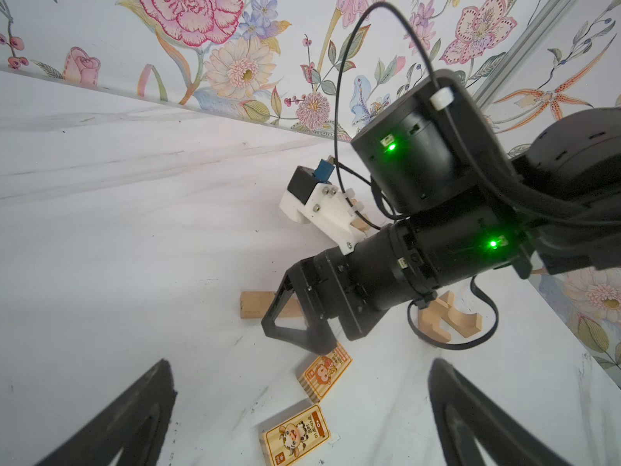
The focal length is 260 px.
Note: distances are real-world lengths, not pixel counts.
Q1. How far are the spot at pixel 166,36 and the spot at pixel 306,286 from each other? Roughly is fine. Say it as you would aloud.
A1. fifty centimetres

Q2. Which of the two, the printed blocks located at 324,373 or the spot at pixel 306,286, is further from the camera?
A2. the printed blocks located at 324,373

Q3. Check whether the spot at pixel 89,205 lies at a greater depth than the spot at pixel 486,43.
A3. no

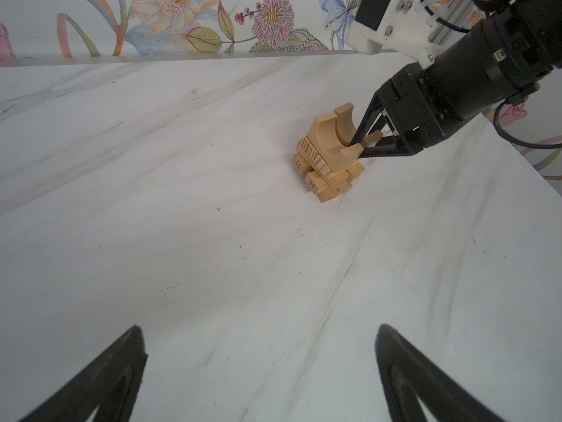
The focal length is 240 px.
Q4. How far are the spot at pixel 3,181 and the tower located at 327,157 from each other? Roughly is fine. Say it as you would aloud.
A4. thirty-six centimetres

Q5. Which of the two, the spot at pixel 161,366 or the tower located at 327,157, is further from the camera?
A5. the tower located at 327,157

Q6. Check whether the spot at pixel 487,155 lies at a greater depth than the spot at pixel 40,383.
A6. yes

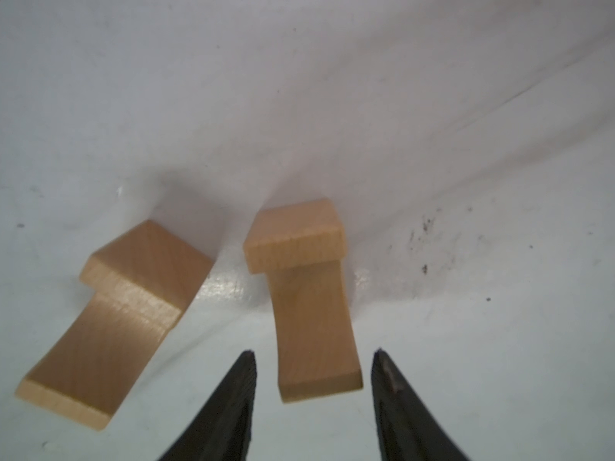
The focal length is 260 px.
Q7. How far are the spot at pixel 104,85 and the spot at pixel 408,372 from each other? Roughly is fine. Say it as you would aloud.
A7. seventeen centimetres

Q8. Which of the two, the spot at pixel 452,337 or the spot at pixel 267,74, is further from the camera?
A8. the spot at pixel 452,337

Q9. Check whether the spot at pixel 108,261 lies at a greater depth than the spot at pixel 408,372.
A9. no

